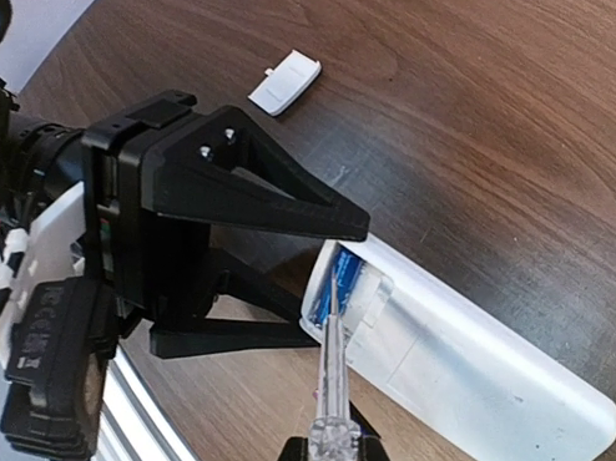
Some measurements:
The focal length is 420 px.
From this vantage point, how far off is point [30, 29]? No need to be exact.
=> It's 46 centimeters away.
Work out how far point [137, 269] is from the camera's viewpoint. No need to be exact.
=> 15 centimeters, roughly.
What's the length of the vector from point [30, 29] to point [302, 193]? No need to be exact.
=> They're about 55 centimeters apart.
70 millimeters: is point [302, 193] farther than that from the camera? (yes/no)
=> Yes
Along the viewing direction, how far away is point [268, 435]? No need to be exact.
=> 22 centimeters, roughly.
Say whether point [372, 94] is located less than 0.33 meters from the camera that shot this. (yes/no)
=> Yes
